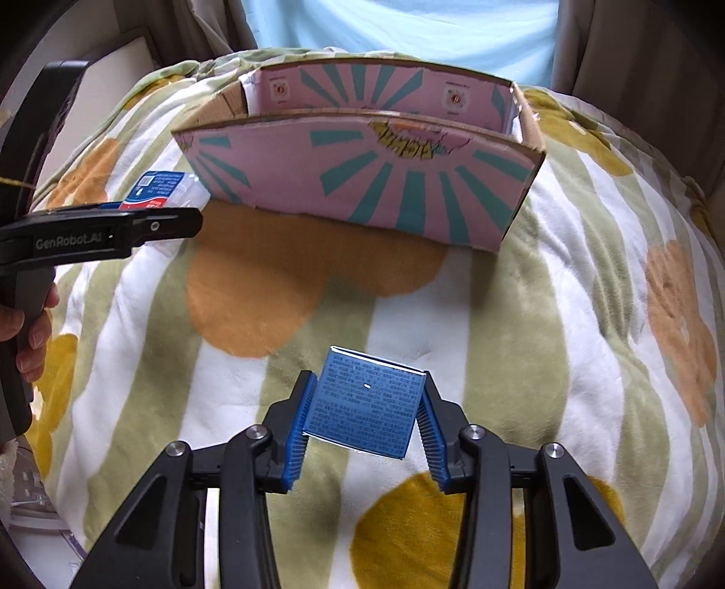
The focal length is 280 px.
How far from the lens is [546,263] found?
202mm

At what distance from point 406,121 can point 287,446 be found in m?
0.17

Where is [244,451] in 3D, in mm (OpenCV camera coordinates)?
(-32, 39, 64)

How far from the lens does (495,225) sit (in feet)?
0.61

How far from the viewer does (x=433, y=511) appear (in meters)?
0.13

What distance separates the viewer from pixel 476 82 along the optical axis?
20.4cm

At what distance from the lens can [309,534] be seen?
137mm

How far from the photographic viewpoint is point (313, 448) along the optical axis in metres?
0.17

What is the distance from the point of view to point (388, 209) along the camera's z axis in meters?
0.21

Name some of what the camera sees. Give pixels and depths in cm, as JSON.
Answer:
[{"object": "small blue carton", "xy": [369, 401], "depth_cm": 9.1}]

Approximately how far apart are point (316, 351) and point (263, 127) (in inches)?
6.71

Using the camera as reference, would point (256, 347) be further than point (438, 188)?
Yes

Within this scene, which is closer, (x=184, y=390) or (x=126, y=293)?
(x=184, y=390)

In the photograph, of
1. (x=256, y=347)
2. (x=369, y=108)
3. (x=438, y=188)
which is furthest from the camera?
(x=369, y=108)

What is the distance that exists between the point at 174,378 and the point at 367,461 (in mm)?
172

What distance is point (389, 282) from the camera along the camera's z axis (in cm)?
20.7

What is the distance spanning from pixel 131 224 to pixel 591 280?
0.35 metres

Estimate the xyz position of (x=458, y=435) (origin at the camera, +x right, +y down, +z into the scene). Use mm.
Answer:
(28, 37, 73)
